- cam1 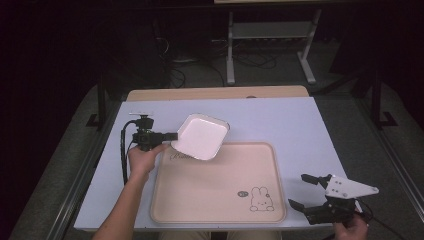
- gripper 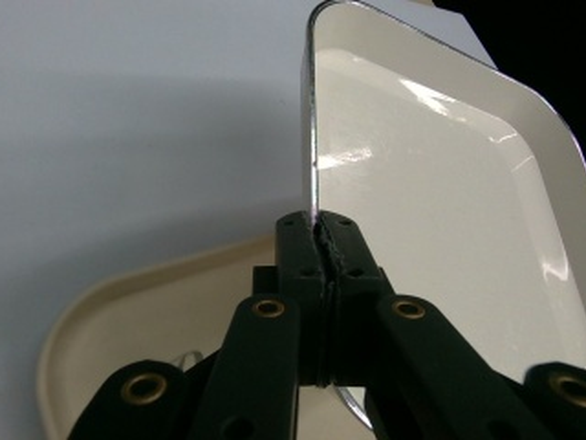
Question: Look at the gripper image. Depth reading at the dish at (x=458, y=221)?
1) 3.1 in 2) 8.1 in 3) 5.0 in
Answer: 2) 8.1 in

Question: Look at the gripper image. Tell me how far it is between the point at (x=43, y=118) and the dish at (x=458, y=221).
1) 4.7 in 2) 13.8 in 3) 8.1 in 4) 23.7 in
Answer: 3) 8.1 in

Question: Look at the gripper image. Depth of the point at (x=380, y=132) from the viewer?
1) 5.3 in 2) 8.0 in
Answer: 2) 8.0 in

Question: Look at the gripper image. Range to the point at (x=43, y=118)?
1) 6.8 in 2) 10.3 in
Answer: 1) 6.8 in

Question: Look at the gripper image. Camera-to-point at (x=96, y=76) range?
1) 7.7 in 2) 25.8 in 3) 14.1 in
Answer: 1) 7.7 in

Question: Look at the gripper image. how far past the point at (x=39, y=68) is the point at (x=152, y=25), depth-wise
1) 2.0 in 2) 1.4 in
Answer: 1) 2.0 in

